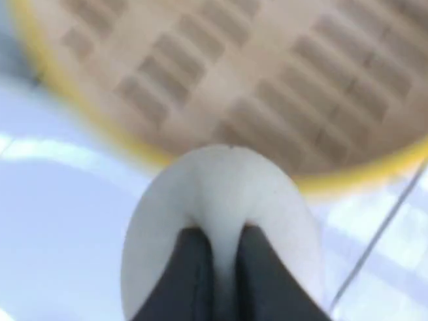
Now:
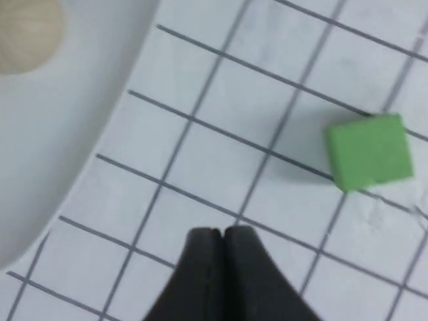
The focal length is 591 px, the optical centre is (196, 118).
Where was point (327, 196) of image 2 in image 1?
out of view
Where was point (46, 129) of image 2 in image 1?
out of view
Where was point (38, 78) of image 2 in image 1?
out of view
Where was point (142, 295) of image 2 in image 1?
out of view
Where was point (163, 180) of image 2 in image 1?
out of view
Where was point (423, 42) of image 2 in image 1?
out of view
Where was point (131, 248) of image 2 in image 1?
out of view
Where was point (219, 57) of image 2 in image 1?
out of view
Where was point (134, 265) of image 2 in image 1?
out of view
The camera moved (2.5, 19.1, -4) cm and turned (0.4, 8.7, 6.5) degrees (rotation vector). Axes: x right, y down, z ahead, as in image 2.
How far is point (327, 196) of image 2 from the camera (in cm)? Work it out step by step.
Match in image 1: out of view, so can't triangulate
Depth ≈ 32.0 cm
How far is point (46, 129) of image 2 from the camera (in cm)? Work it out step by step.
Match in image 1: out of view, so can't triangulate
Depth ≈ 32.7 cm
